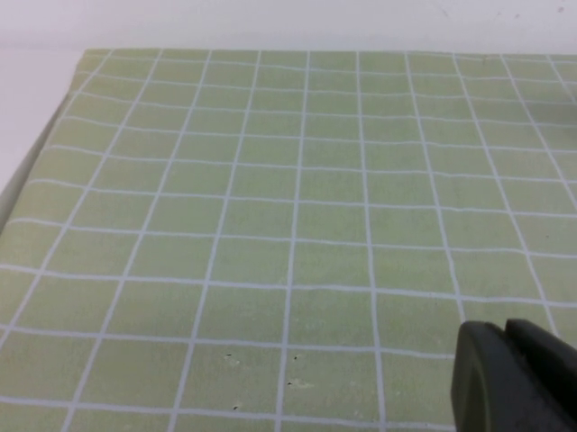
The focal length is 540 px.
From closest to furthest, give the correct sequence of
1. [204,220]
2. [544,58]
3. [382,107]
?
[204,220]
[382,107]
[544,58]

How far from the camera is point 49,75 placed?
1.706ft

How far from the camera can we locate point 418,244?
350 mm

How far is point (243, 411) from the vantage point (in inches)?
10.28

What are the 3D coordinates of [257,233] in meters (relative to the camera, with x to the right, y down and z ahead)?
(-0.018, 0.007, 0.356)

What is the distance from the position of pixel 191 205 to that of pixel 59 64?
10.51 inches

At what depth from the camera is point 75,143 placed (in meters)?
0.434

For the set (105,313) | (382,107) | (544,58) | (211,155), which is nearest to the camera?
(105,313)

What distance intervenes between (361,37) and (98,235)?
0.362 metres

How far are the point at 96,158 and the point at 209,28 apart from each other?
0.227 m

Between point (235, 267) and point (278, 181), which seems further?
point (278, 181)

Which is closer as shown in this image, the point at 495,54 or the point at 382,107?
the point at 382,107

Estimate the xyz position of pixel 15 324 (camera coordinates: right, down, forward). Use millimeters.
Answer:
(-147, 55, 299)

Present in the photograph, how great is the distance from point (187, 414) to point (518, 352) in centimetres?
19.8

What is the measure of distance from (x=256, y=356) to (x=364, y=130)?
0.240m

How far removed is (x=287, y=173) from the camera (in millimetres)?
407

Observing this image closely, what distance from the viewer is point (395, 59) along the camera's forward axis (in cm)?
55.5

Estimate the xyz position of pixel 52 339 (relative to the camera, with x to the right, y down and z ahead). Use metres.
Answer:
(-0.123, 0.062, 0.291)

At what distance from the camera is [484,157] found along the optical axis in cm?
42.6

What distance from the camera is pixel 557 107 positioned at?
0.487 metres

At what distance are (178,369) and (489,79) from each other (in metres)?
0.411

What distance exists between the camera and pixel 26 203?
0.376 meters

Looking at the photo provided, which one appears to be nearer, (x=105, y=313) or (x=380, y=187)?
(x=105, y=313)
